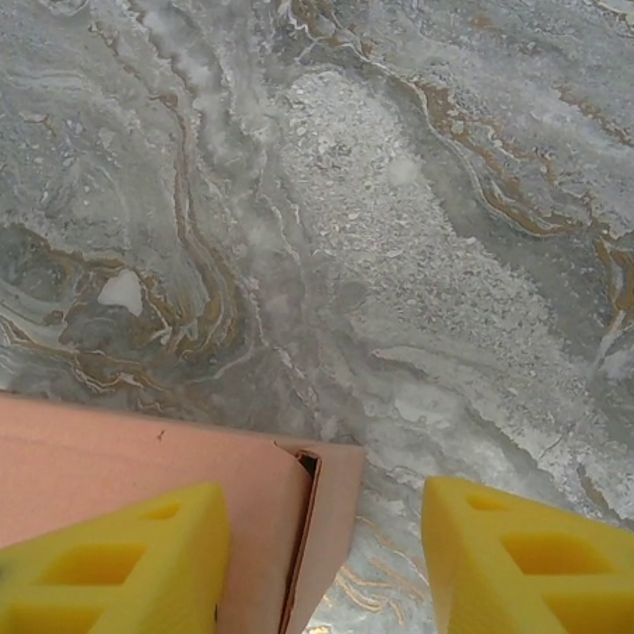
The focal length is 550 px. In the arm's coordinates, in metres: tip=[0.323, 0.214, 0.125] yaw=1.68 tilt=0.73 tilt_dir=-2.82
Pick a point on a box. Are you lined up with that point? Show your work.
Box: pixel (35, 452)
Where the gripper would land if it went straight down: (379, 474)
Error right in the picture: about -0.063 m
Error up in the picture: about 0.009 m
Picture right, in the arm's axes = (cos(yaw), sin(yaw)) = (cos(1.68), sin(1.68)) = (-0.109, 0.994)
Picture up, in the arm's axes = (-sin(yaw), cos(yaw)) = (-0.994, -0.109)
Move = error right * picture right + error up * picture up = -0.063 * (-0.109, 0.994) + 0.009 * (-0.994, -0.109) = (-0.002, -0.064) m
New position = tip + move = (0.323, 0.214) + (-0.002, -0.064) = (0.321, 0.150) m
Distance to move = sqrt((-0.002)^2 + (-0.064)^2) = 0.064 m
Lined up (within 0.02 m)? 0.064 >= 0.02, so no
